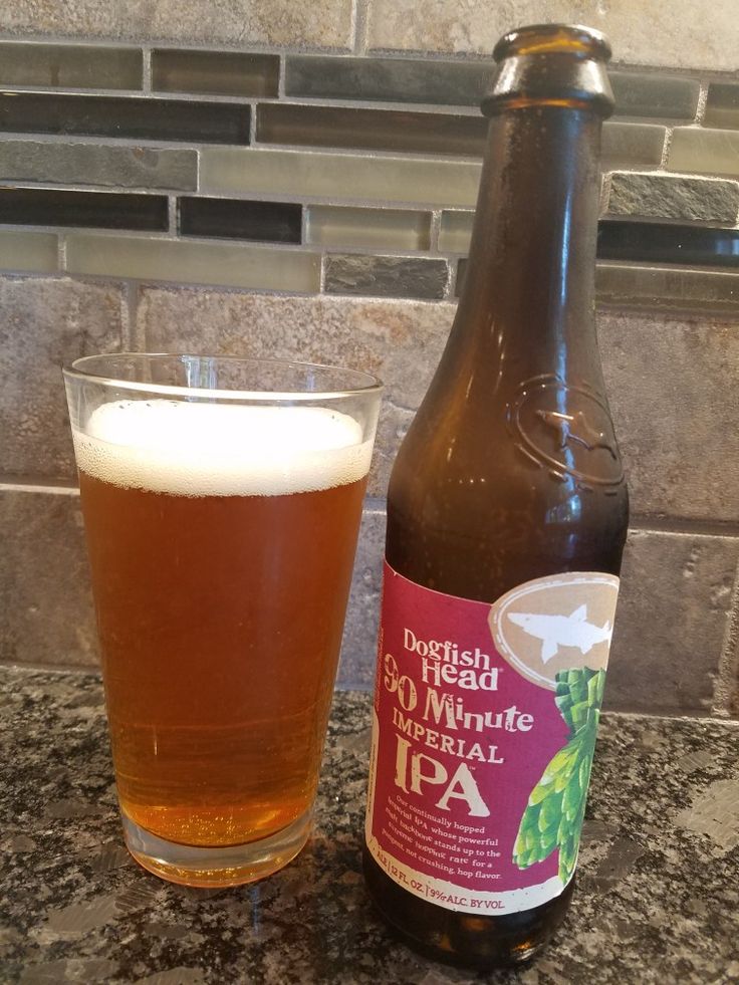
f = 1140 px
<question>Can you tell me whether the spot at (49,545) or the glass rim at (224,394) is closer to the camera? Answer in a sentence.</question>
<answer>That would be the glass rim at (224,394).</answer>
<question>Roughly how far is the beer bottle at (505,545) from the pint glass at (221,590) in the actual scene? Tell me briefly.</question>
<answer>Just about 7.2 cm.</answer>
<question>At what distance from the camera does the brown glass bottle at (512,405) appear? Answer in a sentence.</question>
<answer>That's 29.8 cm.</answer>
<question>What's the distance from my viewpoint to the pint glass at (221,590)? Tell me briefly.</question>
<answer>Roughly 28.5 cm from the viewpoint.</answer>
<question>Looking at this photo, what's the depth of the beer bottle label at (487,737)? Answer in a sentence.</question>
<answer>That's 28.5 cm.</answer>
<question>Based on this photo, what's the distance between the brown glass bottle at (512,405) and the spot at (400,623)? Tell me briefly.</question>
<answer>6.4 cm</answer>
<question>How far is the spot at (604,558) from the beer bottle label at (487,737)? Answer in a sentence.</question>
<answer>That's roughly 5.5 cm.</answer>
